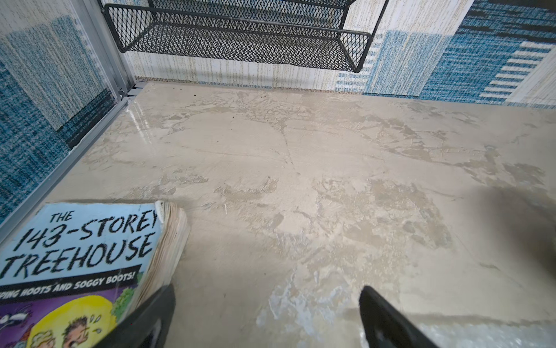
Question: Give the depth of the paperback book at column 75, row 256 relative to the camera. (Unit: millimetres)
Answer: approx. 135 millimetres

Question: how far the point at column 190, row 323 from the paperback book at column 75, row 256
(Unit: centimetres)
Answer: approx. 9.1 centimetres

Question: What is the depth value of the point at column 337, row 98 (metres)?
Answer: approx. 0.329 metres

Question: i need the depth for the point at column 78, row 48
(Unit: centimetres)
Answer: approx. 31.2 centimetres

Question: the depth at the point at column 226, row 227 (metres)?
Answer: approx. 0.181 metres

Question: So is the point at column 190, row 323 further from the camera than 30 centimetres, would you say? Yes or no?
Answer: no

